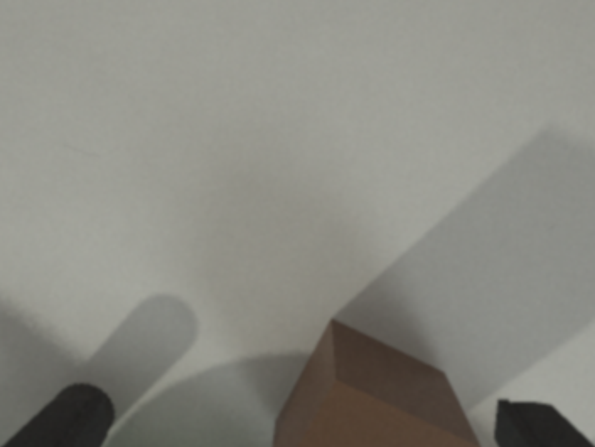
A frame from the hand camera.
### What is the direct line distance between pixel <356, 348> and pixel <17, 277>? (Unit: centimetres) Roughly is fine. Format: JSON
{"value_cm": 13}

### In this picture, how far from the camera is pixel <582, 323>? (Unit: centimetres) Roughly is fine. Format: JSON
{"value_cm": 21}

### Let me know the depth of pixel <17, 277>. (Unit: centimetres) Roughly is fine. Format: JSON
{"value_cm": 21}

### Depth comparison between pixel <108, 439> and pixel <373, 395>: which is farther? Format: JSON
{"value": "pixel <108, 439>"}

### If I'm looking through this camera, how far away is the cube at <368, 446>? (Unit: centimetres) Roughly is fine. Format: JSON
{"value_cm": 16}

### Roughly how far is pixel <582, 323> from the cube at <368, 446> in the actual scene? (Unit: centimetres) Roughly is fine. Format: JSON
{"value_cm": 10}

